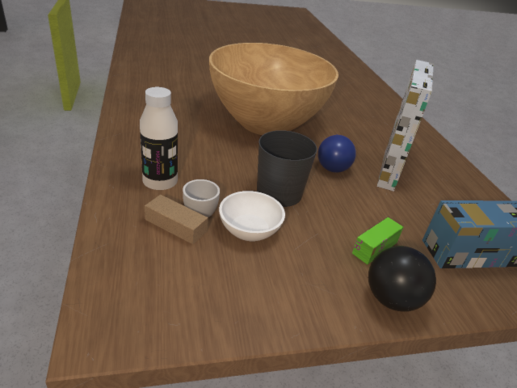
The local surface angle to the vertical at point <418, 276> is 52 degrees.
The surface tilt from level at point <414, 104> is 90 degrees.
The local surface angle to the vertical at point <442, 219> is 0 degrees.
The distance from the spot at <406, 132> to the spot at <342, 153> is 9.1 centimetres.
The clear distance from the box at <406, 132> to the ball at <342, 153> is 4.2 centimetres.
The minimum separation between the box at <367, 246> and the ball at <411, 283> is 1.9 centimetres.
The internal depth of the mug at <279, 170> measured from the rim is 7.3 centimetres.
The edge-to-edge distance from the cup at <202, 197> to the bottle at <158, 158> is 3.8 centimetres.
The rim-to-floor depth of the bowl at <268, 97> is 10.4 centimetres.
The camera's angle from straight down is 54 degrees.
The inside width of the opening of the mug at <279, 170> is 7.3 centimetres.
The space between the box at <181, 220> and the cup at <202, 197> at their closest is 0.6 centimetres.
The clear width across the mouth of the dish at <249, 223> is 7.3 centimetres.
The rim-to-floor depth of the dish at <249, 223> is 2.5 centimetres.
